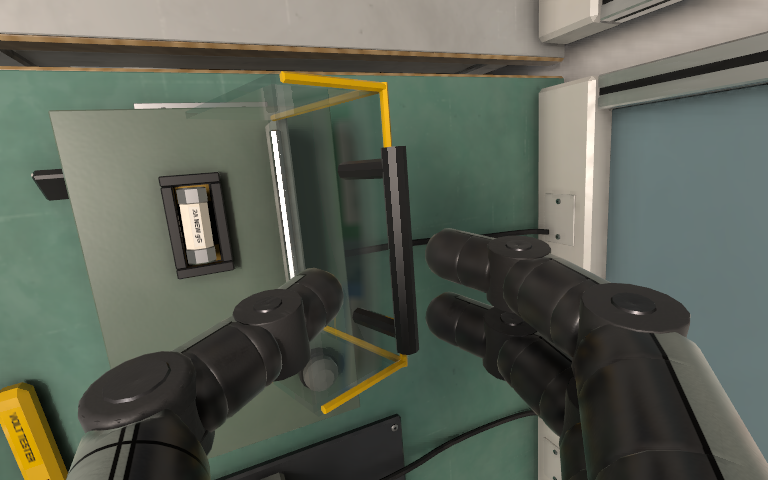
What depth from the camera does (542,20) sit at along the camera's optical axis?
0.513 metres

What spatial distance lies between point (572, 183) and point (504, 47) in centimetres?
20.2

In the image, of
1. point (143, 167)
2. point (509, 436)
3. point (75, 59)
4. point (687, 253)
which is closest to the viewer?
point (143, 167)

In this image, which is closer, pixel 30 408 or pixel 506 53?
pixel 30 408

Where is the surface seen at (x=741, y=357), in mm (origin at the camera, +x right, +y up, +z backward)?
(369, -121, -396)

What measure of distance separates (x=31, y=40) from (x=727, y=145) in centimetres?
64.4

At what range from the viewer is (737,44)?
13.47 inches

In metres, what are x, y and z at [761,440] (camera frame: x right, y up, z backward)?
(0.385, -0.205, -0.391)

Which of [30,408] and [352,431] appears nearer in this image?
[30,408]

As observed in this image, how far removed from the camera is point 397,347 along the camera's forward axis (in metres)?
0.164

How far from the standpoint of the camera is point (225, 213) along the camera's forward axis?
307mm

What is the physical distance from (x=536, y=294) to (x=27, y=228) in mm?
429

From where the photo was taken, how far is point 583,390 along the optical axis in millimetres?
62

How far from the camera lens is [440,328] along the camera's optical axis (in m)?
0.122

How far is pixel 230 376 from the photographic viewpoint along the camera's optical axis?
8.5cm

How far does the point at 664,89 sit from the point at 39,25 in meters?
0.587

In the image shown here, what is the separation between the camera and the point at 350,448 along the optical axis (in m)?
0.493

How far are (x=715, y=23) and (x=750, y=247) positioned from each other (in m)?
0.241

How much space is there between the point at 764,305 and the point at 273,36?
55.5cm

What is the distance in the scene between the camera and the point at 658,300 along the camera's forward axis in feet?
0.239

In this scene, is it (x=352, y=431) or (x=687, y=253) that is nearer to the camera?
(x=687, y=253)

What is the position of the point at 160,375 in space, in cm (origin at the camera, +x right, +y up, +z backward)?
(-4.5, -2.7, -7.7)

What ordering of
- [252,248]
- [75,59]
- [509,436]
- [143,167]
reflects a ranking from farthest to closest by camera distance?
[509,436] > [75,59] > [252,248] > [143,167]
